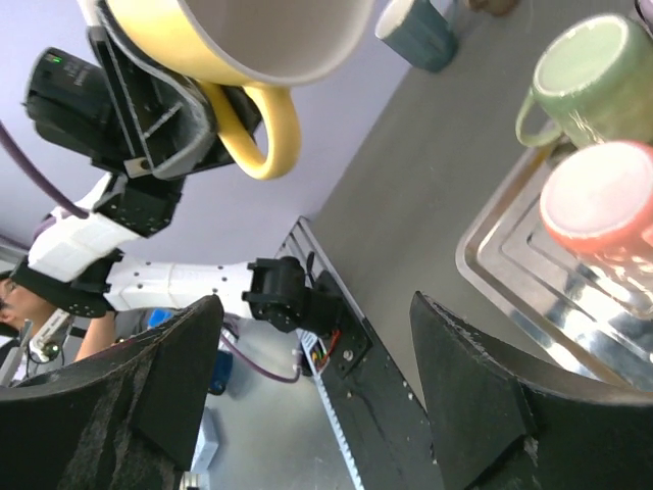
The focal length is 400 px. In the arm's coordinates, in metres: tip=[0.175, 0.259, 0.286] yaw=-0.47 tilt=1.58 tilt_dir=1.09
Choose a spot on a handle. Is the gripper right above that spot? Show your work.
Handle: pixel (272, 101)
Spot straight below the gripper: (624, 433)
Error right in the picture: about 0.032 m, after correcting for the viewing angle (in raw pixels, the point is left of the landing spot)
Error up in the picture: about 0.049 m
Picture right, in the arm's axes = (cos(yaw), sin(yaw)) = (cos(-0.47), sin(-0.47)) = (0.892, -0.453)
Picture up, in the arm's axes = (-sin(yaw), cos(yaw)) = (0.453, 0.892)
Move = error right * picture right + error up * picture up = 0.032 * (0.892, -0.453) + 0.049 * (0.453, 0.892) = (0.051, 0.029) m
New position = tip + move = (0.175, 0.259) + (0.051, 0.029) = (0.226, 0.288) m
Length of the move = sqrt(0.051^2 + 0.029^2) = 0.059 m
Lined up (within 0.02 m)? 0.059 >= 0.02, so no
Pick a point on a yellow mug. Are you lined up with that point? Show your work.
Yellow mug: pixel (263, 46)
Spot straight below the gripper: (624, 433)
Error right in the picture: about 0.035 m, after correcting for the viewing angle (in raw pixels, the point is left of the landing spot)
Error up in the picture: about 0.076 m
Picture right, in the arm's axes = (cos(yaw), sin(yaw)) = (cos(-0.47), sin(-0.47)) = (0.892, -0.453)
Picture up, in the arm's axes = (-sin(yaw), cos(yaw)) = (0.453, 0.892)
Move = error right * picture right + error up * picture up = 0.035 * (0.892, -0.453) + 0.076 * (0.453, 0.892) = (0.066, 0.052) m
New position = tip + move = (0.175, 0.259) + (0.066, 0.052) = (0.241, 0.311) m
Length of the move = sqrt(0.066^2 + 0.052^2) = 0.084 m
Lined up (within 0.02 m)? 0.084 >= 0.02, so no
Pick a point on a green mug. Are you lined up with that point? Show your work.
Green mug: pixel (593, 77)
Spot straight below the gripper: (624, 433)
Error right in the picture: about 0.115 m, after correcting for the viewing angle (in raw pixels, the point is left of the landing spot)
Error up in the picture: about 0.213 m
Picture right, in the arm's axes = (cos(yaw), sin(yaw)) = (cos(-0.47), sin(-0.47)) = (0.892, -0.453)
Picture up, in the arm's axes = (-sin(yaw), cos(yaw)) = (0.453, 0.892)
Move = error right * picture right + error up * picture up = 0.115 * (0.892, -0.453) + 0.213 * (0.453, 0.892) = (0.199, 0.138) m
New position = tip + move = (0.175, 0.259) + (0.199, 0.138) = (0.374, 0.397) m
Length of the move = sqrt(0.199^2 + 0.138^2) = 0.242 m
Lined up (within 0.02 m)? 0.242 >= 0.02, so no
